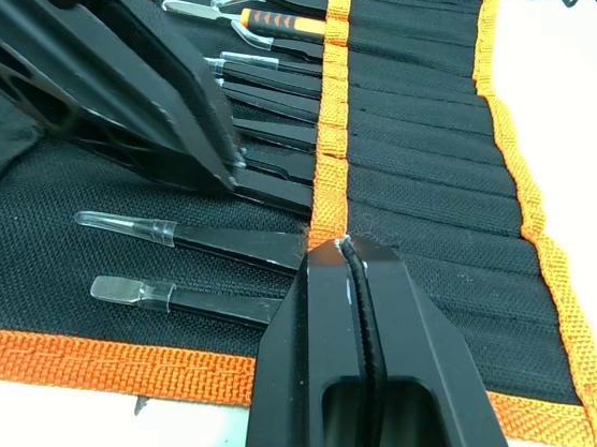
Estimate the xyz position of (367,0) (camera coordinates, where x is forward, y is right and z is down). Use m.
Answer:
(0.193, 0.032, -0.102)

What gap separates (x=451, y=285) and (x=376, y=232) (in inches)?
0.92

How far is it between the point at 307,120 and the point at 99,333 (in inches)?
3.50

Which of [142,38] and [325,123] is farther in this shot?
[325,123]

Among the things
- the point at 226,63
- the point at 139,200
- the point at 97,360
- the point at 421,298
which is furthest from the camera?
the point at 226,63

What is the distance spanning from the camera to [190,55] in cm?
10.9

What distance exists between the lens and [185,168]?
105mm

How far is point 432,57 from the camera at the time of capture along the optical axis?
177 mm

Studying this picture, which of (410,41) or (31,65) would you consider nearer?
(31,65)

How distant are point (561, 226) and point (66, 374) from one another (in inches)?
5.19

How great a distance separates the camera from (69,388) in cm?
8.7

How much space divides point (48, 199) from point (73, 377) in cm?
4.9

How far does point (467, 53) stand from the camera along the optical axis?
0.596 feet

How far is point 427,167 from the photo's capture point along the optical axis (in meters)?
0.132

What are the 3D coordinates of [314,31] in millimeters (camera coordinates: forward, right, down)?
(174, 6, -79)

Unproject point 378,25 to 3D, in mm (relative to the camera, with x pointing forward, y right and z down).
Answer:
(184, 35, -86)

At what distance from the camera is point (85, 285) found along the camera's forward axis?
9.8 cm

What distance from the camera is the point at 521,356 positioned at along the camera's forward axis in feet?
0.310

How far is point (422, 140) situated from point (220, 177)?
0.071 meters

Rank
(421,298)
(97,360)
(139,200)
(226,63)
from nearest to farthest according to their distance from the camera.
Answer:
1. (421,298)
2. (97,360)
3. (139,200)
4. (226,63)

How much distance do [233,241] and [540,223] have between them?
0.086m

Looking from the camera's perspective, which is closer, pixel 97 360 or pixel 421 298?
pixel 421 298

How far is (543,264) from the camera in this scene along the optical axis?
0.362ft
